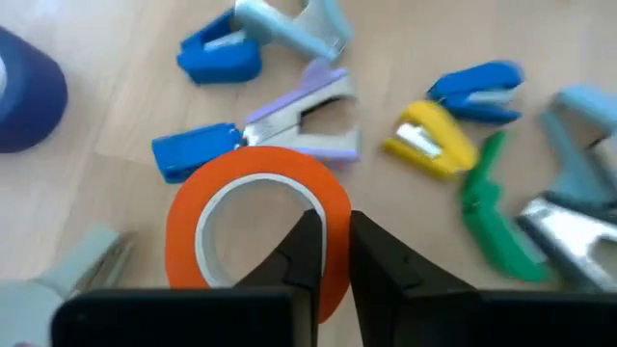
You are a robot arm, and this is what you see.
Q1. If a cursor that belongs on the purple staple remover near (273, 126) sat on the blue stapler near (472, 91) instead, which way would it be off, left or right?
A1. right

Q2. If the arm on the image's right takes whichever of the two is further right, which does it take, the blue stapler near (472, 91) or the orange tape roll near (252, 164)?
A2. the blue stapler

Q3. Turn the picture a quarter turn clockwise: would the claw-shaped stapler remover near (431, 144) be above or below the orange tape roll near (252, 164)?
A3. below

